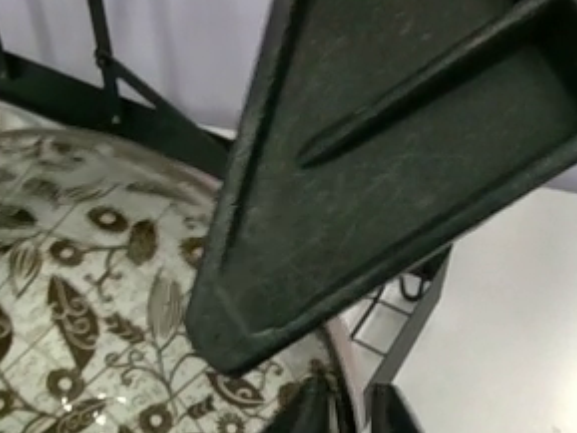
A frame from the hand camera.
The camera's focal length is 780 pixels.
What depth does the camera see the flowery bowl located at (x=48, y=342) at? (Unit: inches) about 7.2 in
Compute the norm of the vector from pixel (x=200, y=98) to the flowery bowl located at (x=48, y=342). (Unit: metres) about 0.460 m
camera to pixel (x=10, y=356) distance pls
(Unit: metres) about 0.183 m
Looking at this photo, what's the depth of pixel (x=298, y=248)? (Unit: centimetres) about 12.2 cm
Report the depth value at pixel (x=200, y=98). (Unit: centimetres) about 62.8 cm
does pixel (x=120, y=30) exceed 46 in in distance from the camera nope
